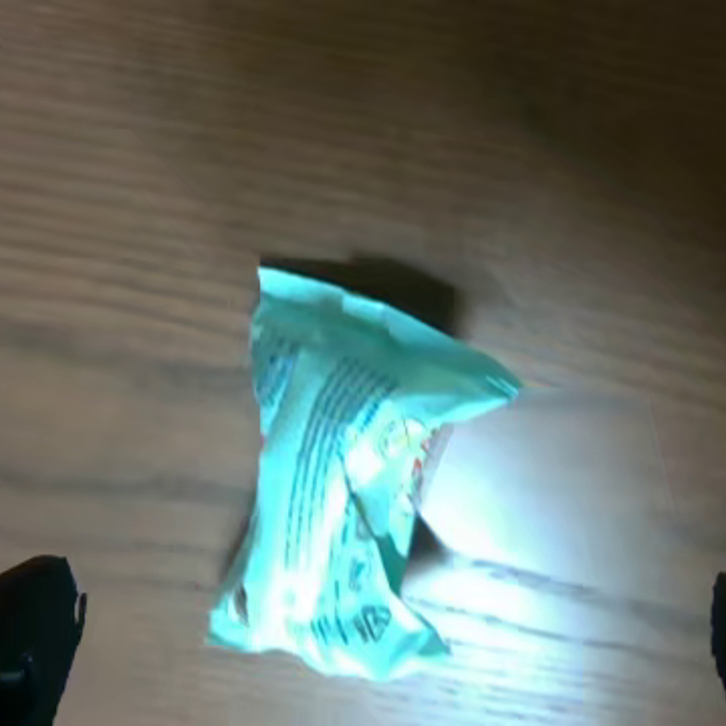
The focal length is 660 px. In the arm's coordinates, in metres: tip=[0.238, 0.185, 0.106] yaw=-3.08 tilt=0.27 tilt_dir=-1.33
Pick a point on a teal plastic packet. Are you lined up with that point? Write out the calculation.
Teal plastic packet: at (370, 380)
Going straight down, the gripper lands at: (405, 438)
Gap right in the picture ~ -0.009 m
Gap up in the picture ~ 0.015 m
Picture right, in the arm's axes = (cos(yaw), sin(yaw)) = (cos(-3.08), sin(-3.08)) = (-0.998, -0.062)
Picture up, in the arm's axes = (-sin(yaw), cos(yaw)) = (0.062, -0.998)
Move = gap right * picture right + gap up * picture up = -0.009 * (-0.998, -0.062) + 0.015 * (0.062, -0.998) = (0.010, -0.014) m
Target = tip + move = (0.238, 0.185) + (0.010, -0.014) = (0.248, 0.171) m
Distance to move = sqrt(0.010**2 + (-0.014)**2) = 0.017 m
Lined up (within 0.02 m)? 0.017 < 0.02, so yes
